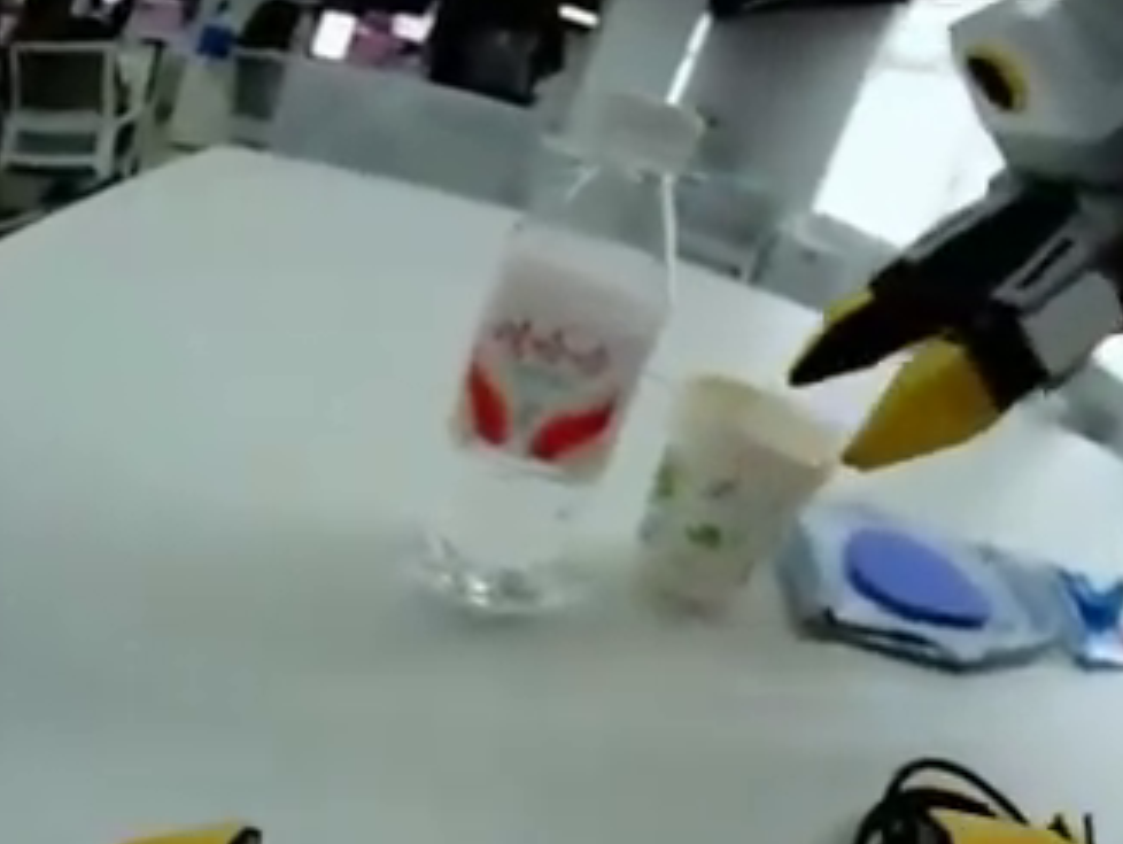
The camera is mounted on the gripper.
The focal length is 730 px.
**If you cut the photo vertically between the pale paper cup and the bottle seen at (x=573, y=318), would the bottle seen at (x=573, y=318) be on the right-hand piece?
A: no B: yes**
A: no

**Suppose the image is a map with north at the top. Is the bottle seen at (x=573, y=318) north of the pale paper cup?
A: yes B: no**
A: yes

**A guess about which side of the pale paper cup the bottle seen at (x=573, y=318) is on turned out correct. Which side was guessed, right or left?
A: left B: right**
A: left

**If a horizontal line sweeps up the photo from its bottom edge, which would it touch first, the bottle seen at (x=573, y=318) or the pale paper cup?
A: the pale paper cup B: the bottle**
A: the pale paper cup

